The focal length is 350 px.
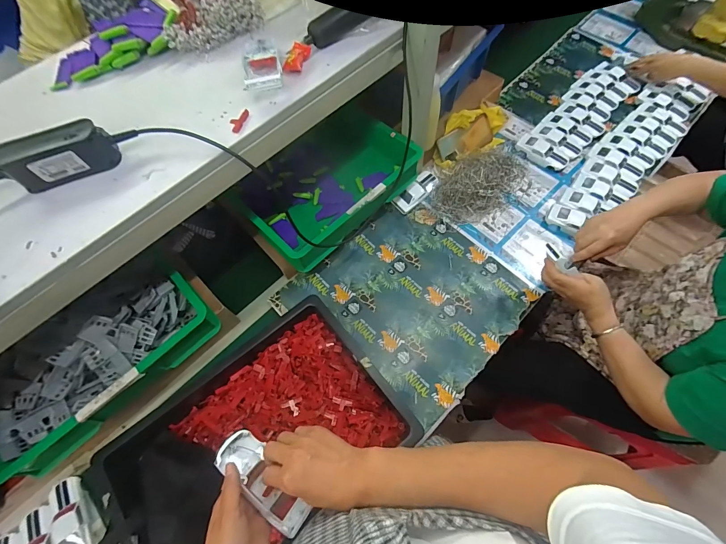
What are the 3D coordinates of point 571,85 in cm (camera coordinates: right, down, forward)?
(57.4, -51.4, 95.9)

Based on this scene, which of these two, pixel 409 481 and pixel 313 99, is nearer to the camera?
pixel 409 481

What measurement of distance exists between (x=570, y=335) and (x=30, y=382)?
1.091 meters

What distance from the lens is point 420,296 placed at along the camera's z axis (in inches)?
29.58

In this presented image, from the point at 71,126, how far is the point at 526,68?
43.90 inches

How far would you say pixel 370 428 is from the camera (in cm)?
61.1

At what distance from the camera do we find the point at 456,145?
86.7 cm

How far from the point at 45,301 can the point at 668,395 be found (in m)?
0.950

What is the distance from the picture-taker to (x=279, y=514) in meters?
0.430

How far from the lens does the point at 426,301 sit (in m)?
0.747

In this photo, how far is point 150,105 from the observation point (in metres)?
0.511

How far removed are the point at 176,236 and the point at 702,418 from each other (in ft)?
3.466

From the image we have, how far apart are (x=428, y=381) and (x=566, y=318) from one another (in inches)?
18.83

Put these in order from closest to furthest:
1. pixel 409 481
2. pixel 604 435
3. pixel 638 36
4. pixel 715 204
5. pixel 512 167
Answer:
pixel 409 481, pixel 715 204, pixel 512 167, pixel 638 36, pixel 604 435

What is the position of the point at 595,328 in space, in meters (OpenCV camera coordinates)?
(0.426, 0.103, 0.637)

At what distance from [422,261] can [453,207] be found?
0.154 meters

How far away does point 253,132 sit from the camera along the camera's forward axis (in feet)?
1.585

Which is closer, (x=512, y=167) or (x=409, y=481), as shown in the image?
(x=409, y=481)

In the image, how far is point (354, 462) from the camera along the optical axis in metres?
0.369

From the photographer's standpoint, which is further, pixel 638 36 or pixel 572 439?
pixel 572 439

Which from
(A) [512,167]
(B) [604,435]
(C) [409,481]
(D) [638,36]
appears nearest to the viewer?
(C) [409,481]

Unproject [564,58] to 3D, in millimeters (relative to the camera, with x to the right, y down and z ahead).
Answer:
(600, -634, 1032)

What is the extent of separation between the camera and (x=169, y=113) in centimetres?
50.5
